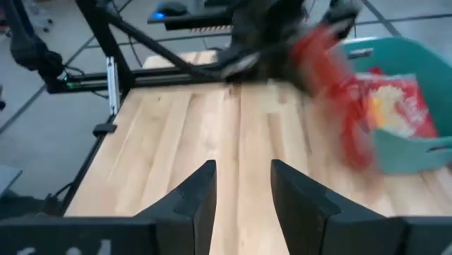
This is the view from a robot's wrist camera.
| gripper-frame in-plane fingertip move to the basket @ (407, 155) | 27 cm right, then 10 cm down. |
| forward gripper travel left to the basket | 21 cm. |
